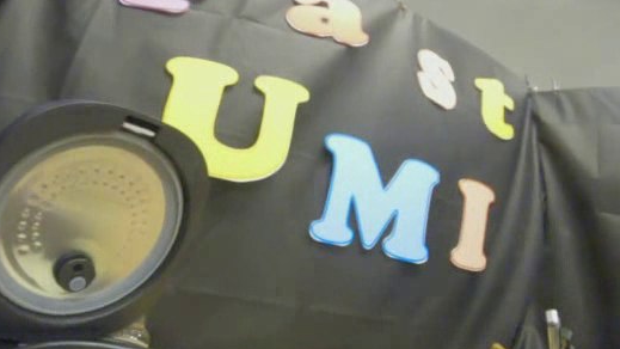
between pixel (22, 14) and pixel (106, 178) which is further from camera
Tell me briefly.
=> Looks like pixel (22, 14).
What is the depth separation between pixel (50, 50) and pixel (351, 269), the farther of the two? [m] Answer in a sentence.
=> The gap is 0.233 meters.
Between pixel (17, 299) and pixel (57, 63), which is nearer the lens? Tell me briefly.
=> Pixel (17, 299), by the look of it.
